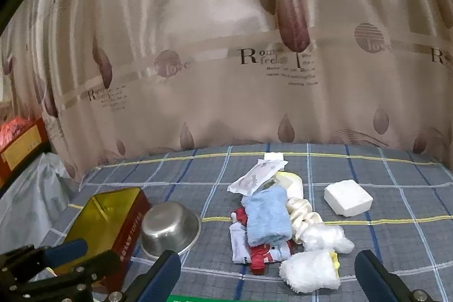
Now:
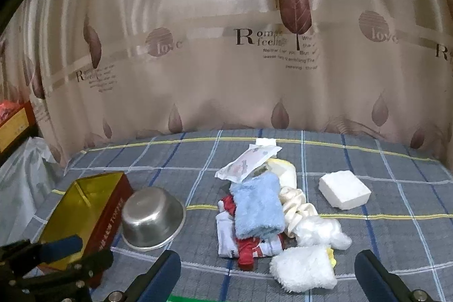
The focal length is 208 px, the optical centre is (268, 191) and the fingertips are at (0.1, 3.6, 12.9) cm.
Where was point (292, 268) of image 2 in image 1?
[298, 270]
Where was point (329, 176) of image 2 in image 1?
[333, 186]
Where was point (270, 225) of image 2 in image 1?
[278, 232]
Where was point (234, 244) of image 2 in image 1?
[246, 251]
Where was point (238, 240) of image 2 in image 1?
[250, 247]
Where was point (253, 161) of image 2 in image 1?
[262, 175]
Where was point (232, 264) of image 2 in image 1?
[245, 270]
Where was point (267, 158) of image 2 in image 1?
[274, 172]
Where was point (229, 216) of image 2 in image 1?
[241, 227]
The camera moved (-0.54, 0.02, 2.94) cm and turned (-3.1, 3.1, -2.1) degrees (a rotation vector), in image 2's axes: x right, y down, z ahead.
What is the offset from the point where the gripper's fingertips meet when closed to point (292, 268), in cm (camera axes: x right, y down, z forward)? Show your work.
Same point in image 1: (298, 270)
Lens distortion: too large to triangulate
Estimated depth: about 22.0 cm
Right of the camera: about 2.7 cm
Down from the camera: about 8.6 cm
From the fingertips = (right, down, depth) - fingertips = (2.7, 8.6, 22.0) - (0.1, 3.6, 12.9) = (2.6, 5.0, 9.1) cm
Would closing now pinch that exact spot? no
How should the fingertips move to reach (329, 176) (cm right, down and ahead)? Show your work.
Same point in image 1: (333, 186)
Lens distortion: small
With the camera's turn undone = (333, 186) rotated by (3.1, -3.1, 2.1) degrees = (321, 177)
Parallax in x = 321 - 329 = -8 px, too small to triangulate
Estimated depth: about 35.6 cm
Right of the camera: about 10.8 cm
Down from the camera: about -2.5 cm
From the fingertips = (right, down, depth) - fingertips = (10.8, -2.5, 35.6) - (0.1, 3.6, 12.9) = (10.7, -6.1, 22.7) cm
Would closing now pinch that exact spot? no
